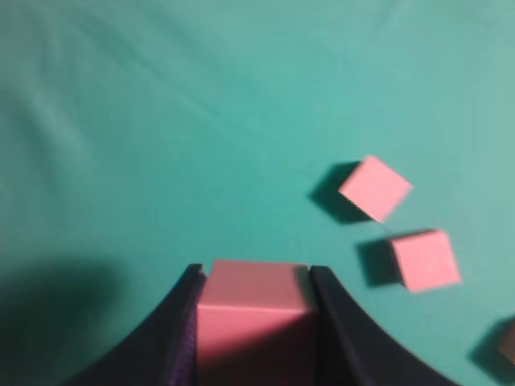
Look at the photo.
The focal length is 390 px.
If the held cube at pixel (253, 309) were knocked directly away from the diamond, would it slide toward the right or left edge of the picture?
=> left
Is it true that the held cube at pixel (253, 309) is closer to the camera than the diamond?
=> yes
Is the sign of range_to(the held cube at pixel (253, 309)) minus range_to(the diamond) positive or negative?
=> negative
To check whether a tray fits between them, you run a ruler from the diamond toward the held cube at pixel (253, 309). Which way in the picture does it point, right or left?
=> left
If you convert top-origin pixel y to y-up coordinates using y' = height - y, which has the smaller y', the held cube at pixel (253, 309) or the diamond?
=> the held cube
